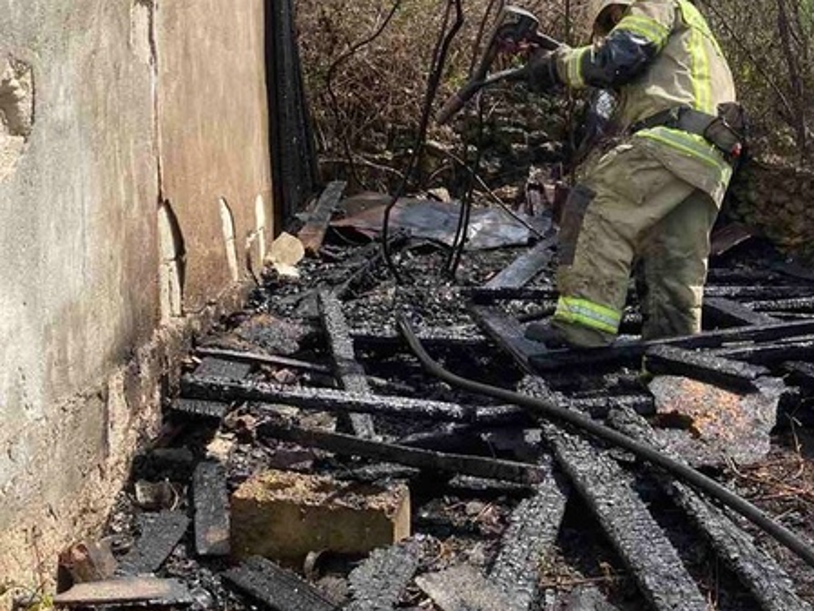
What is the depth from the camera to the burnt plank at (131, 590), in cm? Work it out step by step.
Edge pixels: (55, 595), (191, 593)
Real span parallel to the image plane ~ 39.0 cm
Apparent span = sqrt((191 - 55)**2 + (595 - 593)**2) = 136 px
Focal length ~ 1230 px
Distance from the camera = focal length * real span / apparent span = 1230 * 39.0 / 136 = 352.7 cm
